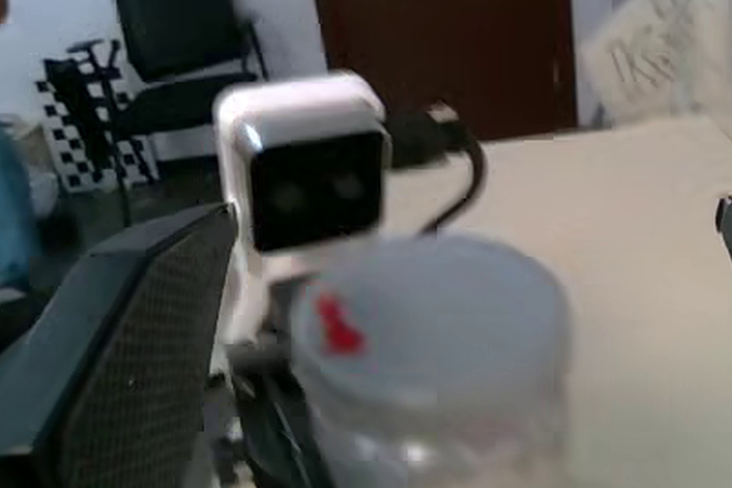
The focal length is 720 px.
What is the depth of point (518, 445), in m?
0.123
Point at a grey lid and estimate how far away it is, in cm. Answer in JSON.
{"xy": [394, 361], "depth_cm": 12.6}
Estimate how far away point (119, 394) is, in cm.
6.5
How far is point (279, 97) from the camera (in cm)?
20.1
